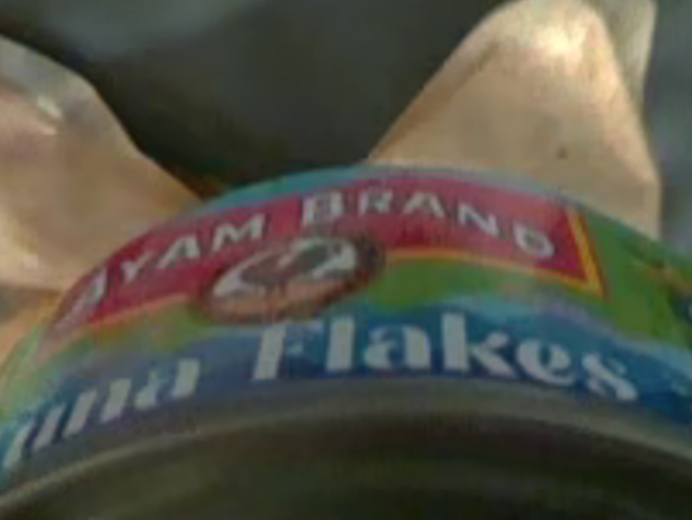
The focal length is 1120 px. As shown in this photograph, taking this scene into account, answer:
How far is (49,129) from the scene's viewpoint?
0.785ft

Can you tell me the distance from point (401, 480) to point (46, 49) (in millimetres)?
216

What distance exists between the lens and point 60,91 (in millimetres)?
244

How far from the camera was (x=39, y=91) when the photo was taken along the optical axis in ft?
0.798

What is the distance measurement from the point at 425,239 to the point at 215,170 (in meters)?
0.190

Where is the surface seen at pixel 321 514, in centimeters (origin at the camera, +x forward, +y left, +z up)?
(6.1, 0.1, -1.3)

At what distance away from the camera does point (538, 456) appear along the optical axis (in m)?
0.059

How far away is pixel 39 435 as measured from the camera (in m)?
0.066

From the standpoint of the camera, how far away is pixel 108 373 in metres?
0.068

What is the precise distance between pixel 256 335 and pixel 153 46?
198mm

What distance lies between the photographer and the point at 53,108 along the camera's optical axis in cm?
24.2

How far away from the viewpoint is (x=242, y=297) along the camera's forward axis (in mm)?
70

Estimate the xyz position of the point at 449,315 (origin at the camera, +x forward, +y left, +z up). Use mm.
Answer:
(65, -6, -3)

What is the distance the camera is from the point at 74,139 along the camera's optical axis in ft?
0.785

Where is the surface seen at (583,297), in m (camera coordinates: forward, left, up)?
(0.069, -0.015, -0.002)
